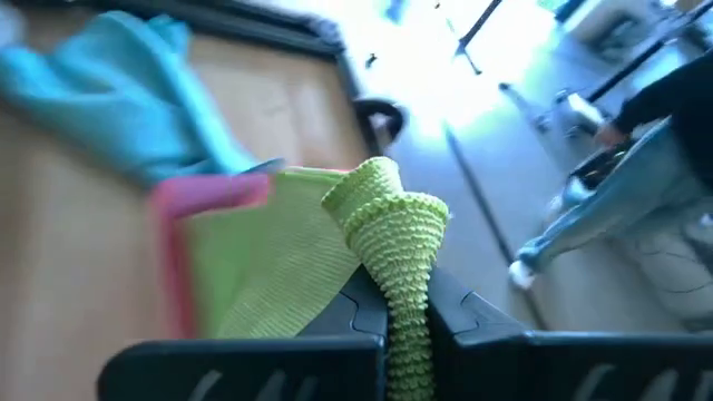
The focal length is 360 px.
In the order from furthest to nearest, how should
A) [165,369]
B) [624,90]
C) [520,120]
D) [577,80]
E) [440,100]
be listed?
[577,80] → [624,90] → [520,120] → [440,100] → [165,369]

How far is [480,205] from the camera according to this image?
196.2cm

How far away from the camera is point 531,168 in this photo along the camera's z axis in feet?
7.933

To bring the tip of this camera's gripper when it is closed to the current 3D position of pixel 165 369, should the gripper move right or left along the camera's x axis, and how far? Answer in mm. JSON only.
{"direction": "left", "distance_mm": 30}

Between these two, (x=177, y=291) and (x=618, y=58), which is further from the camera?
(x=618, y=58)

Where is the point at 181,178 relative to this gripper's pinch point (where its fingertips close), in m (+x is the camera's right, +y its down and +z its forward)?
(-0.142, -0.035, 0.153)

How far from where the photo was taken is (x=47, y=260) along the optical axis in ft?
0.845

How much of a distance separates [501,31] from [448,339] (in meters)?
4.048

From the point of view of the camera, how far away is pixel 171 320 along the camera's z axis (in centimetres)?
27.2

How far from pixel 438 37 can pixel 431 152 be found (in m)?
1.354

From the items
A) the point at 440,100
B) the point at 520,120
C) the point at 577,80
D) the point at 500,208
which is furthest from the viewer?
the point at 577,80

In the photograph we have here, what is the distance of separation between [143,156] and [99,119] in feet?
0.146

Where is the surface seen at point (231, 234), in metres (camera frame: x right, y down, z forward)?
(-0.096, 0.024, 0.266)

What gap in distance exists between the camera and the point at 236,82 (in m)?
0.431

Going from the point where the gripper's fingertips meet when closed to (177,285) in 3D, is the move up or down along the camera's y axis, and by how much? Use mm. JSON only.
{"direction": "down", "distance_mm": 44}

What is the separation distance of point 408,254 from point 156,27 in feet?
1.450

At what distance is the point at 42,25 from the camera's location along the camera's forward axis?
35.3cm

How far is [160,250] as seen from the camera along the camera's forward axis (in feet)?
0.973

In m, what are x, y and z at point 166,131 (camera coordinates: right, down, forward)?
(-0.173, -0.062, 0.319)

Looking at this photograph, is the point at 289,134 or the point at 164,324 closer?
the point at 164,324

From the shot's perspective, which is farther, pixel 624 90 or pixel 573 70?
pixel 573 70

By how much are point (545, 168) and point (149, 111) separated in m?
2.629

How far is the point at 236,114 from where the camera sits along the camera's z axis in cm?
40.7

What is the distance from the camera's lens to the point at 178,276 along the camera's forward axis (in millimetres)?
269

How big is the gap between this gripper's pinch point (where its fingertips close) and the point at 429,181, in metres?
1.804

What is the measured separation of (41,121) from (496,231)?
6.222ft

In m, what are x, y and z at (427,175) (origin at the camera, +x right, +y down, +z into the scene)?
(0.345, -0.138, 1.893)
